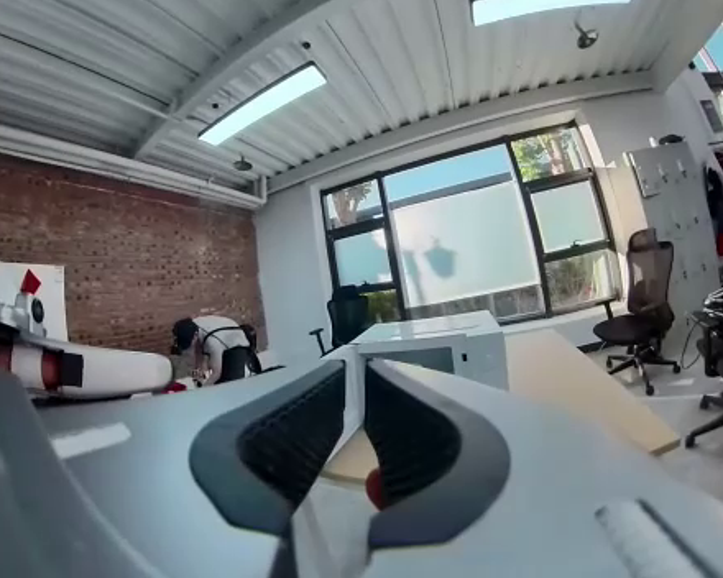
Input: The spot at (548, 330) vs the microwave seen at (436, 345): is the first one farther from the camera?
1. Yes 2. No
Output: 1.
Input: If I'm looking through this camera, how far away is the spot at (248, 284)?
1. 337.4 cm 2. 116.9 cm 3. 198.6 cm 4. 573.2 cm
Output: 1.
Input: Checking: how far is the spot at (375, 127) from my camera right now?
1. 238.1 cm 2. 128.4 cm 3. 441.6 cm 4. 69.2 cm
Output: 1.
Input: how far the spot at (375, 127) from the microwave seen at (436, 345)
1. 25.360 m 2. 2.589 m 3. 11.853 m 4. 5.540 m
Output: 2.
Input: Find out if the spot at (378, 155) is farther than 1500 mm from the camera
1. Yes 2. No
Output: 1.
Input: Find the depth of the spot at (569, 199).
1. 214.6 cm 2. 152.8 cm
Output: 1.
